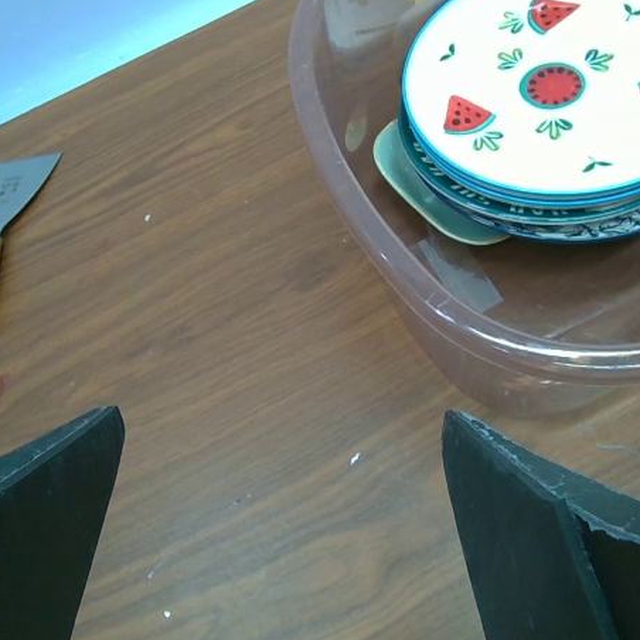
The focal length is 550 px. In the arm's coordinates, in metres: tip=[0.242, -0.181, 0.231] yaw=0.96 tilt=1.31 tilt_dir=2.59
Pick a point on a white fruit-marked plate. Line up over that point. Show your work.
White fruit-marked plate: at (564, 92)
Spot straight below the gripper: (365, 526)
Offset right in the image ≈ 0.150 m
Offset up in the image ≈ 0.256 m
Image right, in the arm's axes = (cos(yaw), sin(yaw)) = (cos(0.96), sin(0.96)) = (0.574, 0.819)
Image up, in the arm's axes = (-sin(yaw), cos(yaw)) = (-0.819, 0.574)
Move = offset right × image right + offset up × image up = 0.150 × (0.574, 0.819) + 0.256 × (-0.819, 0.574) = (-0.124, 0.270) m
New position = tip + move = (0.242, -0.181) + (-0.124, 0.270) = (0.118, 0.089) m
Distance to move = √((-0.124)² + 0.270²) = 0.297 m
Lined up to begin with (within 0.02 m)? 0.297 ≥ 0.02, so no
